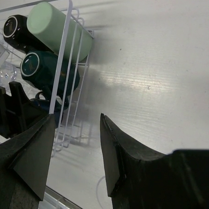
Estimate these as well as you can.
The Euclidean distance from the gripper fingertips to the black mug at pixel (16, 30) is 12.0 inches.
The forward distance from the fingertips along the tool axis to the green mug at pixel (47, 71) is 6.6 inches.
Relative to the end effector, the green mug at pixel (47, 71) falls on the left.
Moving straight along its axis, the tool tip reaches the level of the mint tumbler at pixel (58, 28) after 8.6 inches.
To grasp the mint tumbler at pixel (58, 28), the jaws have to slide left.
